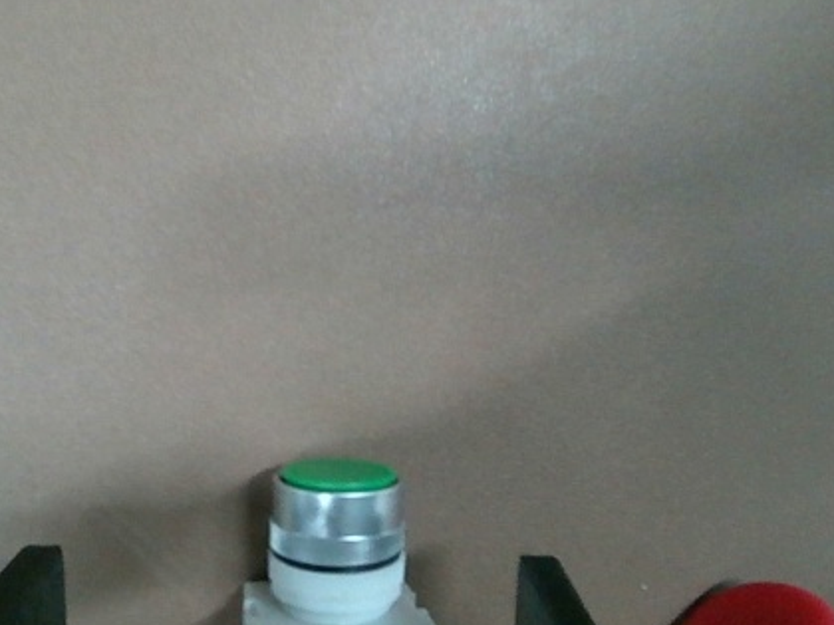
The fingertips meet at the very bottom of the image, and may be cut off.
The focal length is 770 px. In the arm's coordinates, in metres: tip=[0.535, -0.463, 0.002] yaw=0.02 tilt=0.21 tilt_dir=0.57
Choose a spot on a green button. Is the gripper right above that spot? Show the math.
Green button: pixel (338, 620)
Spot straight below the gripper: (291, 600)
Error right in the image: about 0.007 m
Error up in the image: about 0.002 m
Image right, in the arm's axes = (cos(yaw), sin(yaw)) = (cos(0.02), sin(0.02)) = (1.000, 0.020)
Image up, in the arm's axes = (-sin(yaw), cos(yaw)) = (-0.020, 1.000)
Move = error right * image right + error up * image up = 0.007 * (1.000, 0.020) + 0.002 * (-0.020, 1.000) = (0.007, 0.002) m
New position = tip + move = (0.535, -0.463) + (0.007, 0.002) = (0.542, -0.461) m
Length of the move = sqrt(0.007^2 + 0.002^2) = 0.007 m
Lined up (within 0.02 m)? 0.007 < 0.02, so yes
